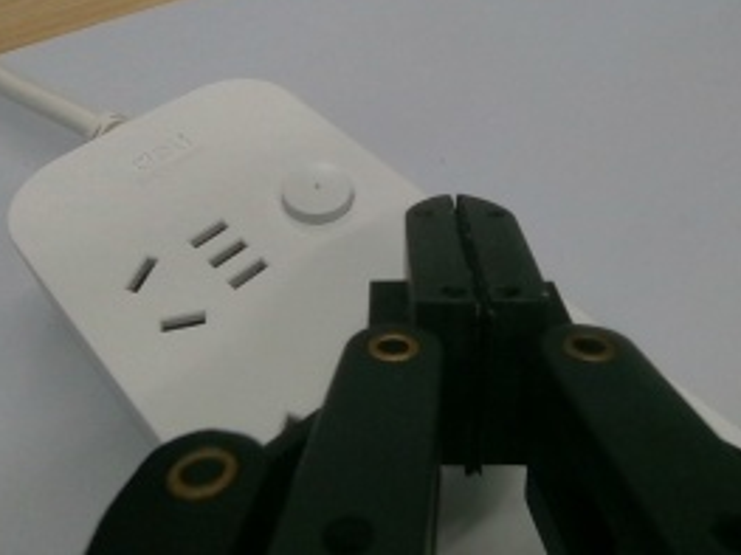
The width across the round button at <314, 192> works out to 14 millimeters.
